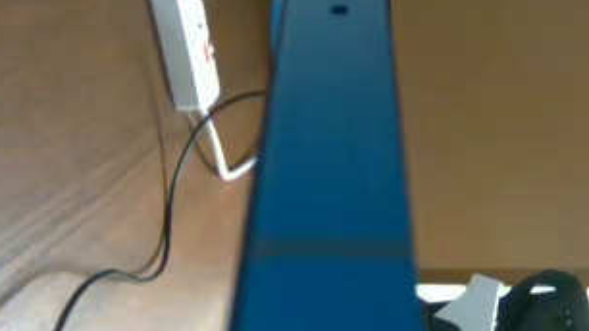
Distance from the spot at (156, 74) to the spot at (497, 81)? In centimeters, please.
52 centimeters
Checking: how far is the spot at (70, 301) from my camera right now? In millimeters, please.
410 millimeters
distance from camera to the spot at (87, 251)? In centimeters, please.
43 centimeters
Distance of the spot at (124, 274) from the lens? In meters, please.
0.47 meters
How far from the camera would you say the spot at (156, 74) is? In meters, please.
0.55 meters
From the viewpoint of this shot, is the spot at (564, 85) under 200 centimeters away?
yes
